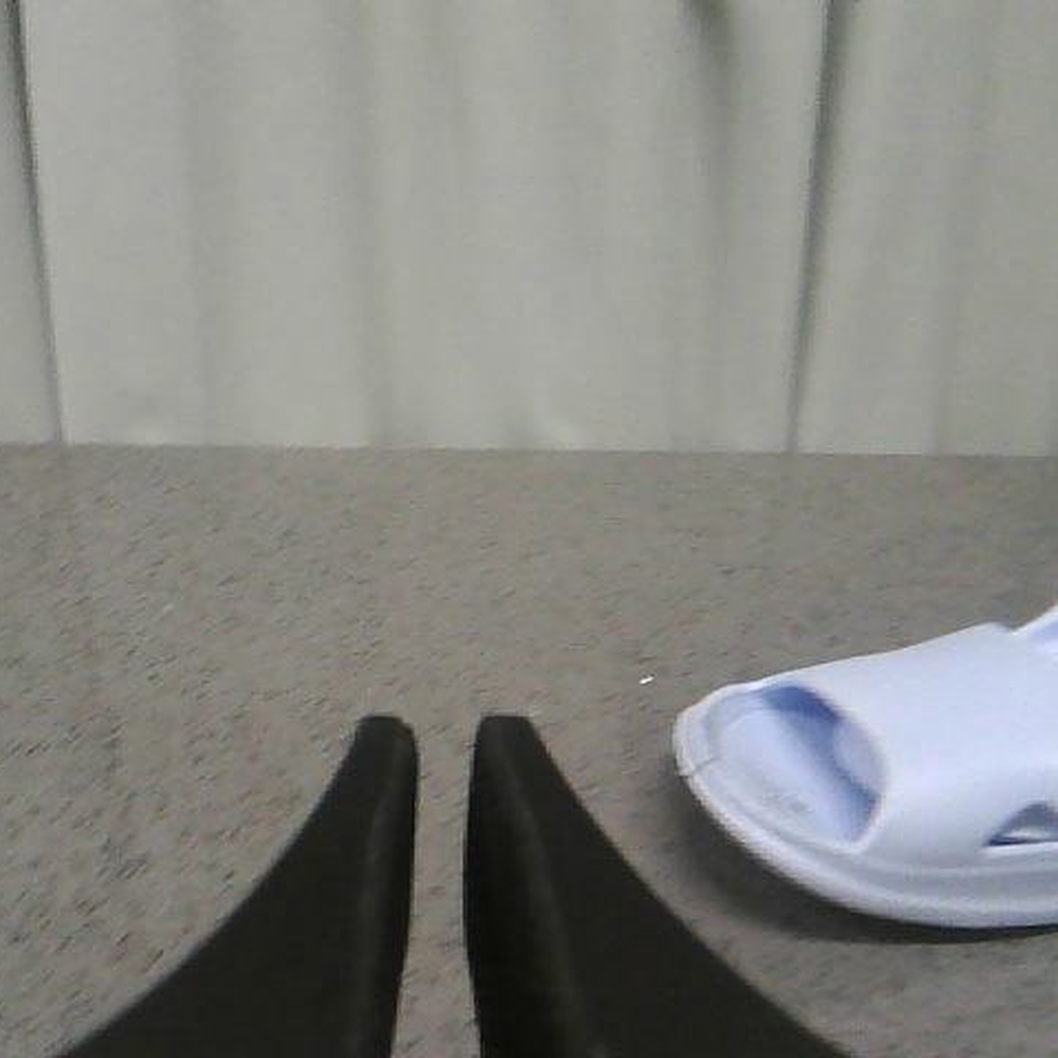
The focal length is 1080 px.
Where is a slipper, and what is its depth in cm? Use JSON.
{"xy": [953, 781], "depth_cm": 30.0}
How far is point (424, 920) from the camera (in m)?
0.313
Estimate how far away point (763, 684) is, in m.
0.369
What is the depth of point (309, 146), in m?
0.579
